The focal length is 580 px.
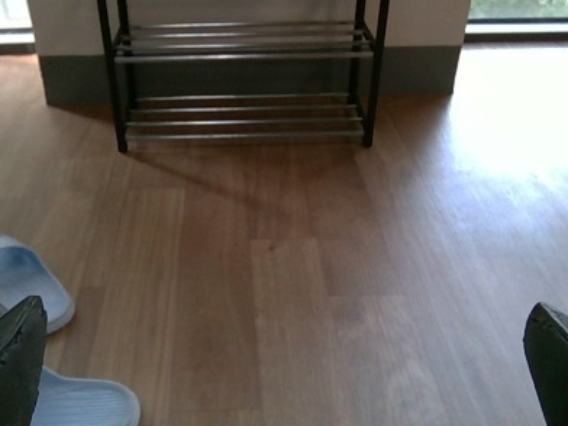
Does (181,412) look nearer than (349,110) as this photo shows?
Yes

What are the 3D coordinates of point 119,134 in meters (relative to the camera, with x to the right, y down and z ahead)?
(-0.322, -0.154, 1.103)

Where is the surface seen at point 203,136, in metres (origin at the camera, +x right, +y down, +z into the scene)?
(-0.163, -0.154, 1.154)

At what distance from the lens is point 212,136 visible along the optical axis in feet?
3.825

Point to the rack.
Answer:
(239,38)

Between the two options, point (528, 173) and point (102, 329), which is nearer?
point (102, 329)

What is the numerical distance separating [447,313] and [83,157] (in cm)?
71.3

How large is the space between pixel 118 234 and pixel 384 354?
1.465 feet

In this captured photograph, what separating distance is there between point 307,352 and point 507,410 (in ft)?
0.777

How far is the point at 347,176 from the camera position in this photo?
3.548 feet

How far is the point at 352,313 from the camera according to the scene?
79.6 centimetres

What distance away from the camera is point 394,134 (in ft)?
4.012

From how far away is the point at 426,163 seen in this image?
3.702 ft

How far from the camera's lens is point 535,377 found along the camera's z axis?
10.1cm

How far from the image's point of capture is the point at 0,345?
0.081 m

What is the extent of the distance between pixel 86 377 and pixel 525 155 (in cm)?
91.6

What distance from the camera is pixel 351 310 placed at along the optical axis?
0.801m
